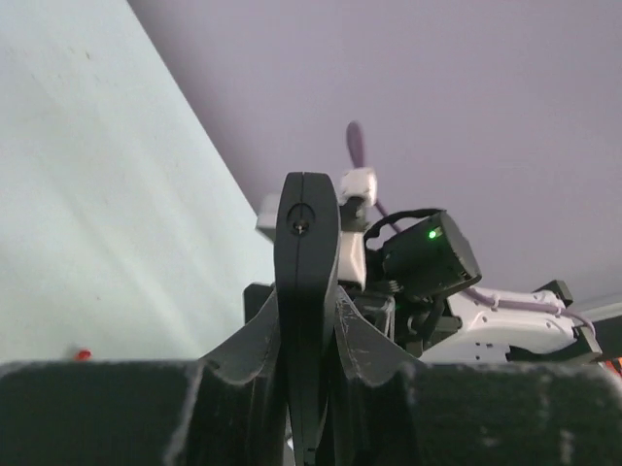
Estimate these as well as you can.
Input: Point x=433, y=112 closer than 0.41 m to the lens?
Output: No.
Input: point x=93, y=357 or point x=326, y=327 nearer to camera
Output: Point x=326, y=327.
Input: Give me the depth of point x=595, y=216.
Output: ~0.677 m.
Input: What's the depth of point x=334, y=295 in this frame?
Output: ~0.089 m.
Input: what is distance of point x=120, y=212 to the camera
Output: ~0.450 m.
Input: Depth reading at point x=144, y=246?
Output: ~0.463 m.
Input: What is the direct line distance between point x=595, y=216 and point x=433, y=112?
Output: ~0.349 m.
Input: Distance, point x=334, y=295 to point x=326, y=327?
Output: ~0.008 m.
